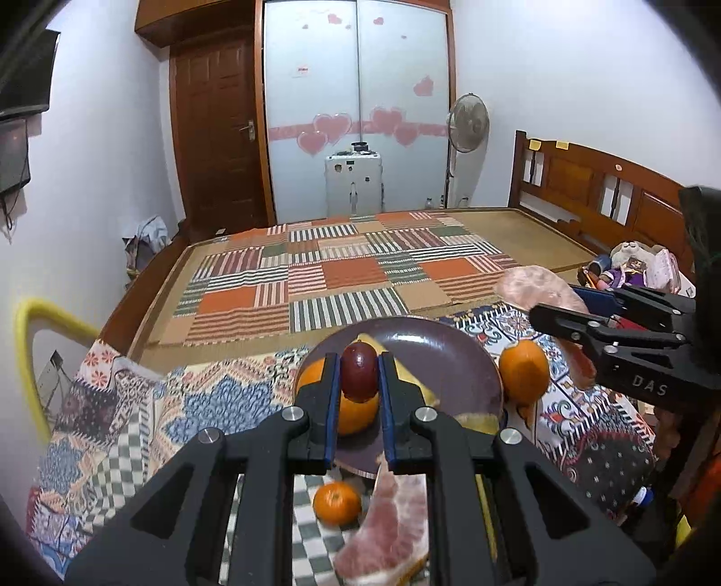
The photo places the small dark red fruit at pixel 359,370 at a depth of 10.5 centimetres.
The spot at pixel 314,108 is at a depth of 165.0 centimetres.
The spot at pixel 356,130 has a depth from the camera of 179.9 centimetres.
